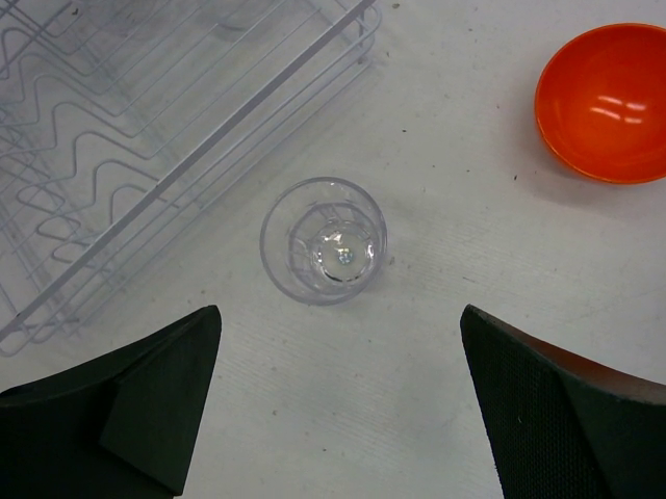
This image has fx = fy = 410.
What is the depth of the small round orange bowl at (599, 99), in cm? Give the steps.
True size ≈ 10.4 cm
Opposite edges: (600, 27), (600, 179)
Apparent size = 179 - 27 = 152 px
Distance from the camera = focal length * true size / apparent size = 410 * 10.4 / 152 = 28.1 cm
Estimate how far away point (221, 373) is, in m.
0.35
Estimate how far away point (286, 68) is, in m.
0.36
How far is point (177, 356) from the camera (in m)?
0.11
